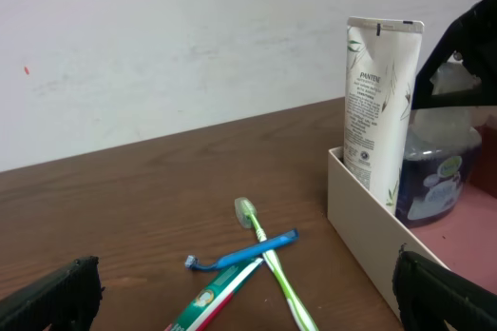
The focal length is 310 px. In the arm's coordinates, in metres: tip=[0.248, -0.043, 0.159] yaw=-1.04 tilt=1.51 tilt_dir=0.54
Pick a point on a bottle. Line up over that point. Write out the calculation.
Bottle: pixel (442, 149)
Going straight down, the gripper lands: below the image
Error right in the image ≈ 0.173 m
Error up in the image ≈ 0.177 m
Image right, in the arm's axes = (cos(yaw), sin(yaw)) = (cos(-1.04), sin(-1.04)) = (0.506, -0.862)
Image up, in the arm's axes = (-sin(yaw), cos(yaw)) = (0.862, 0.506)
Move = error right × image right + error up × image up = 0.173 × (0.506, -0.862) + 0.177 × (0.862, 0.506) = (0.240, -0.060) m
Target = tip + move = (0.248, -0.043) + (0.240, -0.060) = (0.488, -0.103) m
Length of the move = √(0.240² + (-0.060)²) = 0.247 m
Lined up to begin with (within 0.02 m)? 0.247 ≥ 0.02, so no
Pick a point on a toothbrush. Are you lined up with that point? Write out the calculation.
Toothbrush: pixel (243, 206)
Going straight down, the gripper lands: below the image
Error right in the image ≈ -0.013 m
Error up in the image ≈ 0.227 m
Image right, in the arm's axes = (cos(yaw), sin(yaw)) = (cos(-1.04), sin(-1.04)) = (0.506, -0.862)
Image up, in the arm's axes = (-sin(yaw), cos(yaw)) = (0.862, 0.506)
Move = error right × image right + error up × image up = -0.013 × (0.506, -0.862) + 0.227 × (0.862, 0.506) = (0.189, 0.126) m
Target = tip + move = (0.248, -0.043) + (0.189, 0.126) = (0.437, 0.083) m
Length of the move = √(0.189² + 0.126²) = 0.227 m
Lined up (within 0.02 m)? 0.227 ≥ 0.02, so no
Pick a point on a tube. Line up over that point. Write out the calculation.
Tube: pixel (385, 40)
Going straight down, the gripper lands: below the image
Error right in the image ≈ 0.109 m
Error up in the image ≈ 0.172 m
Image right, in the arm's axes = (cos(yaw), sin(yaw)) = (cos(-1.04), sin(-1.04)) = (0.506, -0.862)
Image up, in the arm's axes = (-sin(yaw), cos(yaw)) = (0.862, 0.506)
Move = error right × image right + error up × image up = 0.109 × (0.506, -0.862) + 0.172 × (0.862, 0.506) = (0.203, -0.007) m
Target = tip + move = (0.248, -0.043) + (0.203, -0.007) = (0.451, -0.050) m
Length of the move = √(0.203² + (-0.007)²) = 0.203 m
Lined up to begin with (within 0.02 m)? 0.203 ≥ 0.02, so no
